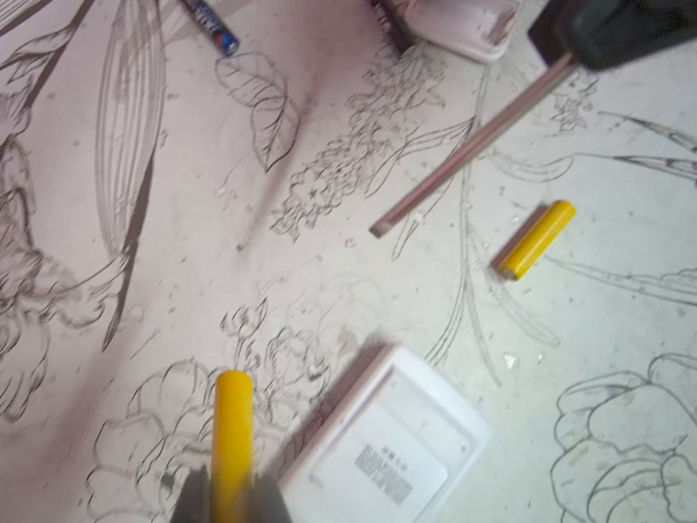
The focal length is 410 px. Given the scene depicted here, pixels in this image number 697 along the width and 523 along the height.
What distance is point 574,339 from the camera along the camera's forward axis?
23.3 centimetres

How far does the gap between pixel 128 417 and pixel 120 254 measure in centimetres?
7.5

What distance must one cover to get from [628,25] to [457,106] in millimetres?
136

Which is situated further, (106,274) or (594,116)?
(594,116)

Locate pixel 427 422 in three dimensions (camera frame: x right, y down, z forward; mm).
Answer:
(31, 65, 195)

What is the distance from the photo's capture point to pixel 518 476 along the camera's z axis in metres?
0.22

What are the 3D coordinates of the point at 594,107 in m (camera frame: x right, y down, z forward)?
(0.119, -0.074, 0.258)

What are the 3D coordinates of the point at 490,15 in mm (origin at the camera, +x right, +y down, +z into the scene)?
(68, -120, 245)

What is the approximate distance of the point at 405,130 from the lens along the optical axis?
0.23m

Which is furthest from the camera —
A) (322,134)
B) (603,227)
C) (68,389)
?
(603,227)

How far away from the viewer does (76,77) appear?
196 millimetres

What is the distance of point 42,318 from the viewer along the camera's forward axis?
0.565 ft

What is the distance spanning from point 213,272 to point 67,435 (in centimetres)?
10.1

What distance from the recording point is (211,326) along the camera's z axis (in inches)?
7.57

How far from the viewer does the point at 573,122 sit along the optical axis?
254mm

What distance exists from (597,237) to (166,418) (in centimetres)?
22.6

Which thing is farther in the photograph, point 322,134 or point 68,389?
point 322,134

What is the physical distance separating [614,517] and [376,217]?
161 mm

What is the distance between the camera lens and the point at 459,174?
0.23 meters

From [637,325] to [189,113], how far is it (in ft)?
0.79

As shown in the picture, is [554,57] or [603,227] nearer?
[554,57]

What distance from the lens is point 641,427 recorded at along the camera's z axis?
23.2 centimetres

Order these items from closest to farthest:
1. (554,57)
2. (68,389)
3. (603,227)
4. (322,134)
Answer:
(554,57) < (68,389) < (322,134) < (603,227)
